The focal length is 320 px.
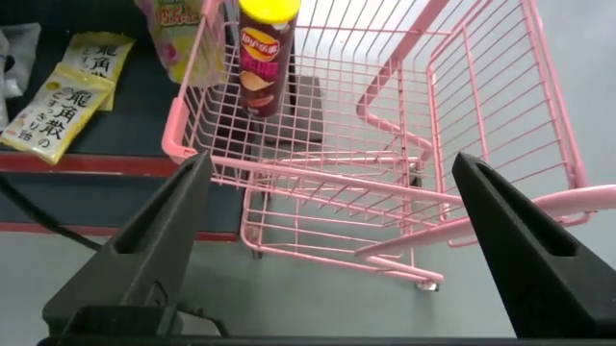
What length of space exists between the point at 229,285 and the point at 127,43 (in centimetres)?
71.4

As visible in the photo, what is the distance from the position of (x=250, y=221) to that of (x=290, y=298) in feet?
0.871

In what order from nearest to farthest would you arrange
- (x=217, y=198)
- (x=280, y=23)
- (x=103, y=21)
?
(x=280, y=23) → (x=103, y=21) → (x=217, y=198)

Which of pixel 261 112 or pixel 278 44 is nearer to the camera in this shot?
pixel 278 44

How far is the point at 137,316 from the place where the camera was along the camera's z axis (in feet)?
0.185

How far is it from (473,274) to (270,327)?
2.142ft

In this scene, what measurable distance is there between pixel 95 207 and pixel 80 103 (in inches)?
18.17

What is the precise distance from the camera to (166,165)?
605 millimetres

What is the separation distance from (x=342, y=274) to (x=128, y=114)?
2.423 ft

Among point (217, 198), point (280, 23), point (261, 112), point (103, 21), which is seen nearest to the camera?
point (280, 23)

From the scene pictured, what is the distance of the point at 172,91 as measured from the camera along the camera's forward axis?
2.122 ft

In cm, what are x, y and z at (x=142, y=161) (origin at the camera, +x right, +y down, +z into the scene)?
(-31.0, -2.3, 60.2)

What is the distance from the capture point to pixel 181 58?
0.598 m

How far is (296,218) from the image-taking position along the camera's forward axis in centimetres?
100.2

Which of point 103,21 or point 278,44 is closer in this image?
point 278,44

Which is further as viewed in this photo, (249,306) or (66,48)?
(249,306)

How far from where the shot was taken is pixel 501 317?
0.969 metres

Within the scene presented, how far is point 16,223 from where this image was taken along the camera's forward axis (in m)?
0.933

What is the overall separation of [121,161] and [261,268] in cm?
55.6

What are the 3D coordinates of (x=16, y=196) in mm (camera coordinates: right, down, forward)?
(-870, 67, 956)

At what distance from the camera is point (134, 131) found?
615mm

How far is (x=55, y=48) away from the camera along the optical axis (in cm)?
68.1

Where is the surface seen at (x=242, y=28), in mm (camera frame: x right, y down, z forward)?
(-74, -170, 368)
